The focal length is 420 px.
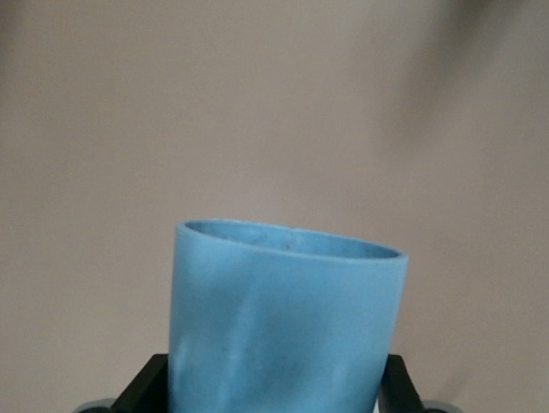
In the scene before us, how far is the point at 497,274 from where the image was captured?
16.56 inches

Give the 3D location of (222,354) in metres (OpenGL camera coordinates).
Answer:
(-0.014, -0.040, -0.110)

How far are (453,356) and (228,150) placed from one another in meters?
0.34

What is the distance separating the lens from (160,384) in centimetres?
14.0

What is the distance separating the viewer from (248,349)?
10.7 cm

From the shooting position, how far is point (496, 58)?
0.36m

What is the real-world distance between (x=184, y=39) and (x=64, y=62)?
131 millimetres

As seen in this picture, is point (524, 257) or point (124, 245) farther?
point (124, 245)

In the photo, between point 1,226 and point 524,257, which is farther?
point 1,226

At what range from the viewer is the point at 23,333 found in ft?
1.88

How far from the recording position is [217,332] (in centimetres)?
11.0

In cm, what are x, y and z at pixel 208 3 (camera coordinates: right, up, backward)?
(-6.0, 18.7, -39.8)

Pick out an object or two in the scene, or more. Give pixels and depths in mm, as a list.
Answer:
- cup (276, 353): 107 mm

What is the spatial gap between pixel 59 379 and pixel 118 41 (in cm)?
45.7

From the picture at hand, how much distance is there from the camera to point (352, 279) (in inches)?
4.19

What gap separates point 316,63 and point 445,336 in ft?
1.07

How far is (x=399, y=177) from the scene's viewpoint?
41.1cm

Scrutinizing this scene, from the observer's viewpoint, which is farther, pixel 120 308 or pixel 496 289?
pixel 120 308
